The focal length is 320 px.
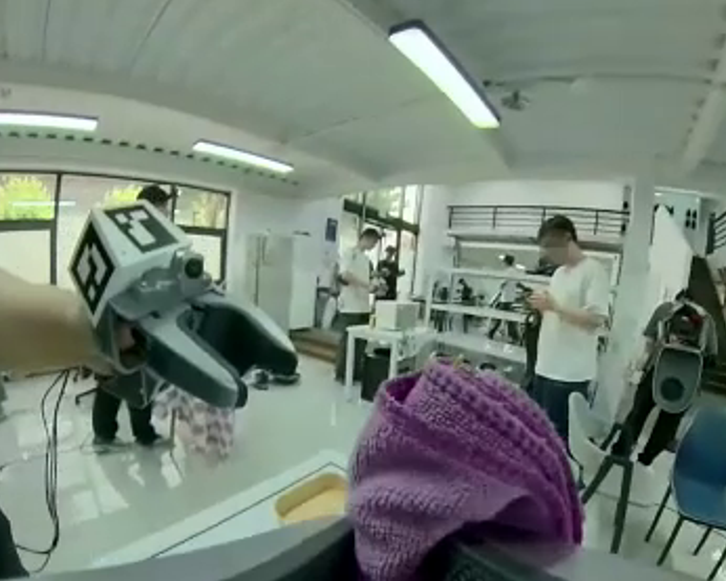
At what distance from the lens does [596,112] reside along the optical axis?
2838 mm

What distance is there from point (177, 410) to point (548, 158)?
210.15 inches

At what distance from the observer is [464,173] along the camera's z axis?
4.859 metres

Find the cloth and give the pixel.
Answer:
(441,496)

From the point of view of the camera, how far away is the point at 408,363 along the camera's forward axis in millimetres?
3904

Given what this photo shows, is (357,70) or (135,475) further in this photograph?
(357,70)

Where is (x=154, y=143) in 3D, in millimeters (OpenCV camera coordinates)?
(-3422, -2551, 4773)

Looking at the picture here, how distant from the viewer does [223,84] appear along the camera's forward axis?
331.4 centimetres

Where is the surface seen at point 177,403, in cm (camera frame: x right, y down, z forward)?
(-152.5, 85.4, 227.4)

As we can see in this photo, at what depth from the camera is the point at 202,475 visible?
2106mm

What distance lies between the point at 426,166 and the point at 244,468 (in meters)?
5.030

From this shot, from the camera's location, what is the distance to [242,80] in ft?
10.670

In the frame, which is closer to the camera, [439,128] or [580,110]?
[580,110]

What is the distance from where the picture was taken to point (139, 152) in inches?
193.30

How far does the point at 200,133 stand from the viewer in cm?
446.6

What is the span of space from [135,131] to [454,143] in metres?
4.667

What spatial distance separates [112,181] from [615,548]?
7.599m

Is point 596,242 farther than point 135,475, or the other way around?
point 596,242
